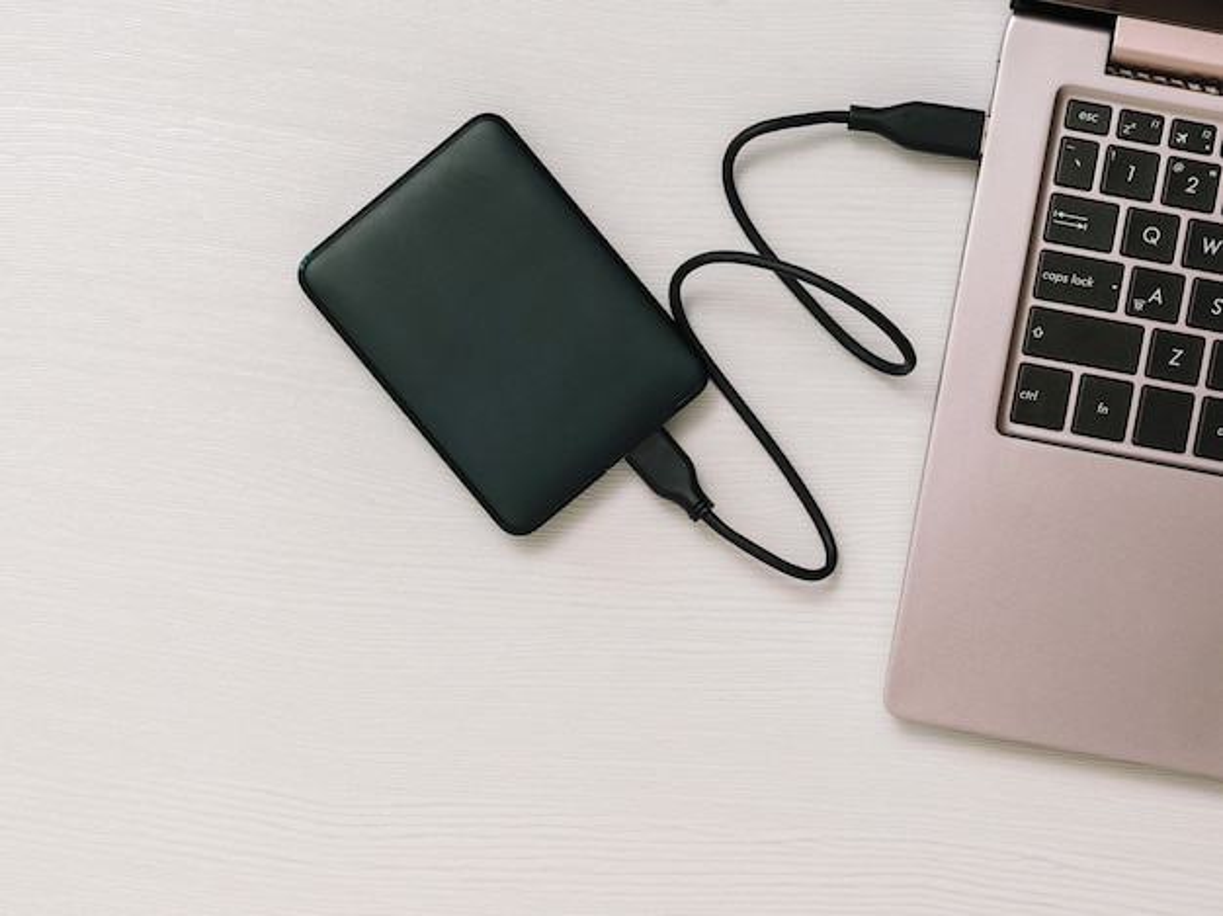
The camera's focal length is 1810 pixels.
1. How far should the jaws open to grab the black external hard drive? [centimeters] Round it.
About 8 centimeters.
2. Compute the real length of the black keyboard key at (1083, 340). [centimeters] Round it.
About 3 centimeters.
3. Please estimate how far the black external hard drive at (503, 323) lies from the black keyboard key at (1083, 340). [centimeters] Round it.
About 18 centimeters.
